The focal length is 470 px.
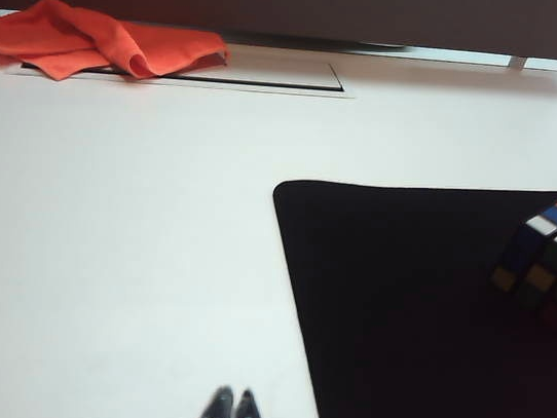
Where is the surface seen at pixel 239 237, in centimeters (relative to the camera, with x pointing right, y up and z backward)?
(-2.9, -2.1, -34.6)

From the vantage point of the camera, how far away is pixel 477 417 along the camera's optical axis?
249 mm

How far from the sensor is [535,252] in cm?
30.1

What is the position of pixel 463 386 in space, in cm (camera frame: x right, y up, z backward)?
(10.5, -10.1, -26.3)

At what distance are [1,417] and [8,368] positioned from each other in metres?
0.028

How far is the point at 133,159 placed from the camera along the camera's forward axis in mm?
410

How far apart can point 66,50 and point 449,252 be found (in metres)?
0.481

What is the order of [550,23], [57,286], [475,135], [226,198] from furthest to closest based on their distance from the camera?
[550,23] → [475,135] → [226,198] → [57,286]

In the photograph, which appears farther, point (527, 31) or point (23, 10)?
point (527, 31)

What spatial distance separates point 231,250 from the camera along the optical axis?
13.14 inches

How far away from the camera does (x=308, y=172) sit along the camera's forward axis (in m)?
0.431

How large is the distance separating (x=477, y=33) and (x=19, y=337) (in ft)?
2.289

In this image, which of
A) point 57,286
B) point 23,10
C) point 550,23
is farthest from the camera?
point 550,23

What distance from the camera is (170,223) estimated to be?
0.349 m

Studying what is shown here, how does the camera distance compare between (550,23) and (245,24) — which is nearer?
(245,24)

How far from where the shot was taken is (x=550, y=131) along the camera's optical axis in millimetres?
569

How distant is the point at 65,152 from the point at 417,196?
0.310 metres

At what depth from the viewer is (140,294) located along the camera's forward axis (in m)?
0.292

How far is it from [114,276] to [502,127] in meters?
0.477

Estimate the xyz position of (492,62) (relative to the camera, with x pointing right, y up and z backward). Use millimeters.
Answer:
(344, 236, -758)

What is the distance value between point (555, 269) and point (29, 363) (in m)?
0.312

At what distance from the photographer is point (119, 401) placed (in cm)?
23.5

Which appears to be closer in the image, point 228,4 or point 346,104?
point 346,104
